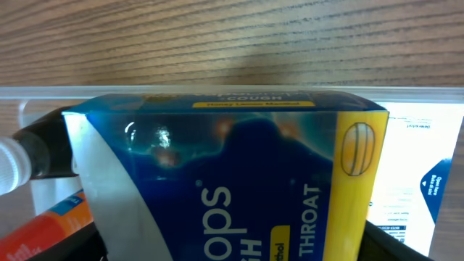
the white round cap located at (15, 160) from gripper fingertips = 12.0 cm
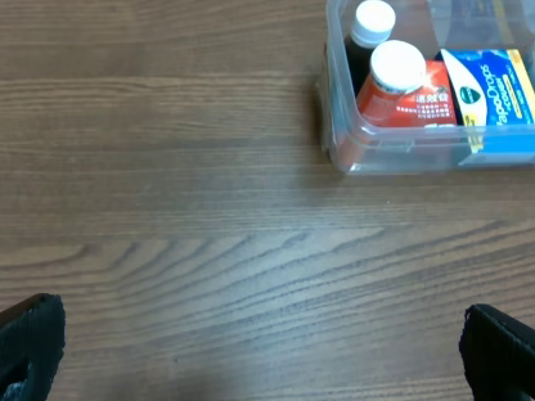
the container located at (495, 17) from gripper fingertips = 38.6 cm
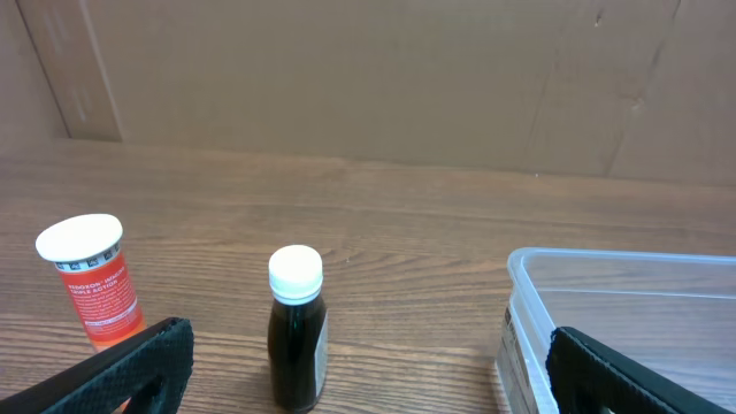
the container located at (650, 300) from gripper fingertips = 27.3 cm
